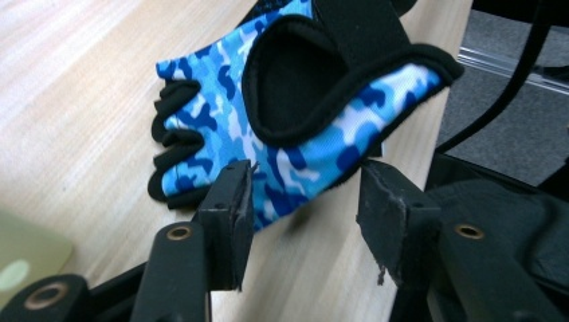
- Is distance camera to point (x=354, y=199) smaller than 0.055 m? Reply YES or NO.
= NO
- Depth to point (x=199, y=218), please. (in m) Number only.
= 0.071
- Need depth of point (x=173, y=125) from the camera. (in m) Number only.
= 0.129
